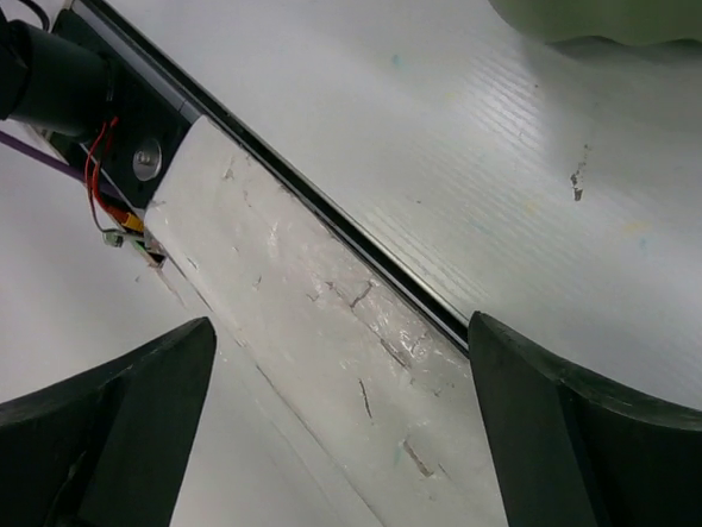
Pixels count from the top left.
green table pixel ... Not found
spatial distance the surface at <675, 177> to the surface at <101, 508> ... 20 centimeters
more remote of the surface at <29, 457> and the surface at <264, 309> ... The surface at <264, 309>
